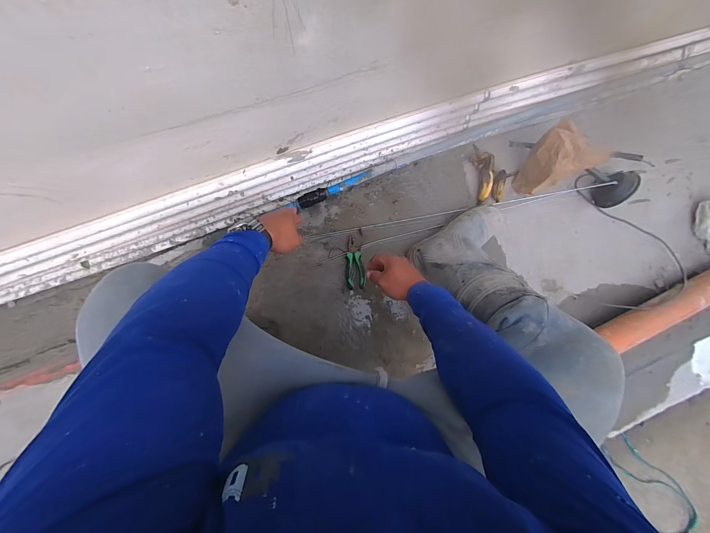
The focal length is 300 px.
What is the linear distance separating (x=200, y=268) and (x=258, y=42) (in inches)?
10.99

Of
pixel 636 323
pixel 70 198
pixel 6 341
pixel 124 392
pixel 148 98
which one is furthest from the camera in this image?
pixel 636 323

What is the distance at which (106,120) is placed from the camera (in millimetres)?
398

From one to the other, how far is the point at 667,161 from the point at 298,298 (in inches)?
50.21

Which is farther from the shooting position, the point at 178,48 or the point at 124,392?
the point at 178,48

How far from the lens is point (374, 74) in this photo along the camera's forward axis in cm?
50.2

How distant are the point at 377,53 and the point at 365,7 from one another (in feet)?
0.297

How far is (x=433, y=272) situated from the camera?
0.758m

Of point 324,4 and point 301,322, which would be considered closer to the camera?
point 324,4

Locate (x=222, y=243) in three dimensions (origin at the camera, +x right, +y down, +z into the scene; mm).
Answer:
(-191, -34, 441)

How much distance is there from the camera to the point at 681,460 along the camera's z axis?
1.201 metres

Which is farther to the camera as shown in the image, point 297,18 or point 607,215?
point 607,215

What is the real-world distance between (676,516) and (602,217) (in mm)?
1170

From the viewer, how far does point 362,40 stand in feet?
1.398

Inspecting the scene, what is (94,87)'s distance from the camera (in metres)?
0.349

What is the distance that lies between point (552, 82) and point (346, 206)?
0.596m

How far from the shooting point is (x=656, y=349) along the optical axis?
3.149ft

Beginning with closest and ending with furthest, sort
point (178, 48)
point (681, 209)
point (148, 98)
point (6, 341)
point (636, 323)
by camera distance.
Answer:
point (178, 48), point (148, 98), point (6, 341), point (636, 323), point (681, 209)

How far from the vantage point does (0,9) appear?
0.249 metres

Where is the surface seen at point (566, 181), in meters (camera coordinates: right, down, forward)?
(0.645, -0.260, 0.926)

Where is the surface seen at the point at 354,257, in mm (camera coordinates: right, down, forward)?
(-1, -27, 877)

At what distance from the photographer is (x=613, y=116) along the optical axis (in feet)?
3.290

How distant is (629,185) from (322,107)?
900 mm
